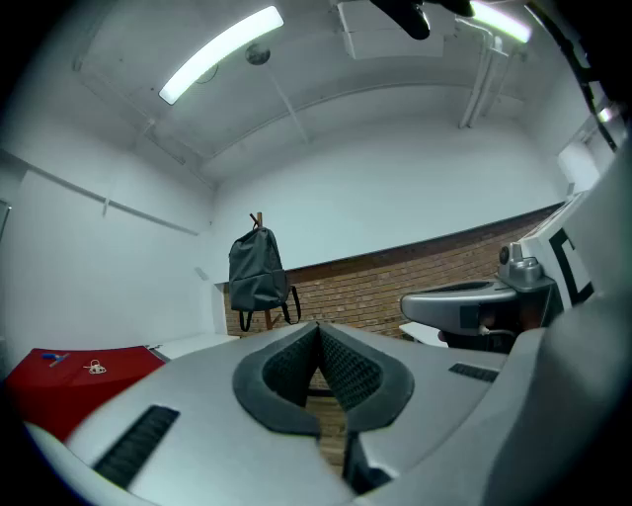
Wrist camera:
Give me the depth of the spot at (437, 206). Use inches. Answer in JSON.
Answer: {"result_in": 45.6}
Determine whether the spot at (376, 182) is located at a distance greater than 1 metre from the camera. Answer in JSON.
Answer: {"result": true}
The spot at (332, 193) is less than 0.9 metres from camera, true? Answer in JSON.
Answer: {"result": false}
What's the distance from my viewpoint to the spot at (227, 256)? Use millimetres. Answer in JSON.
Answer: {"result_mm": 1820}
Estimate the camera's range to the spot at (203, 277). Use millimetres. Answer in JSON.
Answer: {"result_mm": 1778}
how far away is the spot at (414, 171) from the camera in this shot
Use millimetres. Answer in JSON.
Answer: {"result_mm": 1283}
